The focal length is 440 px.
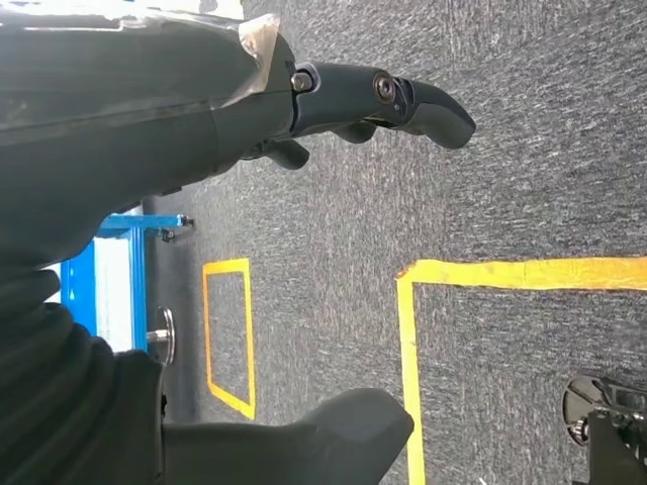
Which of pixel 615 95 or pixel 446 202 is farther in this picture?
pixel 446 202

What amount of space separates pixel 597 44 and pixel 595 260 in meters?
0.260

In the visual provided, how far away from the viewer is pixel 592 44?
1.626ft

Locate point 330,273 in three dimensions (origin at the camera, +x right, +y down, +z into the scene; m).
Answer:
(0.016, 0.063, 0.902)

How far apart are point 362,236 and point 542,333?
36.9 cm

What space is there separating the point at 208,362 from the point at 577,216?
1.164m

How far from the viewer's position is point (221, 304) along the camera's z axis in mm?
1298

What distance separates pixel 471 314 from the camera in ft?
2.093

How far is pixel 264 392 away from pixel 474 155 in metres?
0.791

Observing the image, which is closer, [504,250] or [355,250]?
[504,250]

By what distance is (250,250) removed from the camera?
1.155 m

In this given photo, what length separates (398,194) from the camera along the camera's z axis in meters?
0.747

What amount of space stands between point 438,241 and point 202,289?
3.066ft

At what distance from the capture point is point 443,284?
26.63 inches

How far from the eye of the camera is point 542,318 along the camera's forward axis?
553 mm

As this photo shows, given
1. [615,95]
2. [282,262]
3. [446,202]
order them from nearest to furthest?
[615,95] → [446,202] → [282,262]

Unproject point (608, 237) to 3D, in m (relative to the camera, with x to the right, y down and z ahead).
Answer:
(0.339, -0.005, 0.489)

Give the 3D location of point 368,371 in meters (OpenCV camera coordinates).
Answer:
(0.086, 0.242, 0.816)

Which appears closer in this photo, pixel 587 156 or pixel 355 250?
pixel 587 156

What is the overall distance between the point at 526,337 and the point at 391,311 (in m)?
0.249

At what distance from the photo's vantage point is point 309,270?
0.958 meters

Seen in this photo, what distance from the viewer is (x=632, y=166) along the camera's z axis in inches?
18.38

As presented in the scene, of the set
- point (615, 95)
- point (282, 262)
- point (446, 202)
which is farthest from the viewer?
point (282, 262)
